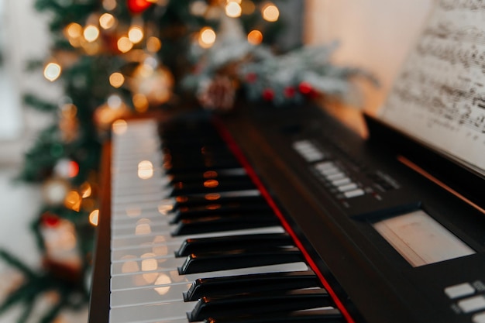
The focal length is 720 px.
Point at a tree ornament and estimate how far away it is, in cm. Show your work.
Location: (60, 247)
Opposite edges: (49, 212), (71, 281)
Size in pixels = √((71 − 49)² + (281 − 212)²) = 72 px
True size ≈ 11.1 cm
Depth = focal length × true size / size in pixels = 720 × 11.1 / 72 = 111.0 cm
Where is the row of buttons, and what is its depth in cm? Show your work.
Location: (328, 169)
Opposite edges: (295, 141), (359, 195)
Size in pixels = √((359 − 295)² + (195 − 141)²) = 84 px
True size ≈ 7.2 cm
Depth = focal length × true size / size in pixels = 720 × 7.2 / 84 = 61.7 cm
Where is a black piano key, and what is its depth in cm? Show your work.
Location: (250, 284)
Opposite edges: (184, 293), (317, 278)
Size in pixels = √((317 − 184)² + (293 − 278)²) = 134 px
True size ≈ 9.1 cm
Depth = focal length × true size / size in pixels = 720 × 9.1 / 134 = 48.9 cm
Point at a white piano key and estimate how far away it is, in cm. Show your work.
Location: (190, 277)
Opposite edges: (110, 282), (307, 266)
Size in pixels = √((307 − 110)² + (282 − 266)²) = 198 px
True size ≈ 13.8 cm
Depth = focal length × true size / size in pixels = 720 × 13.8 / 198 = 50.2 cm
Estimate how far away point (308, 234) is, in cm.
52.8
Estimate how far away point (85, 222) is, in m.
1.03
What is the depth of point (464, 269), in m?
0.46
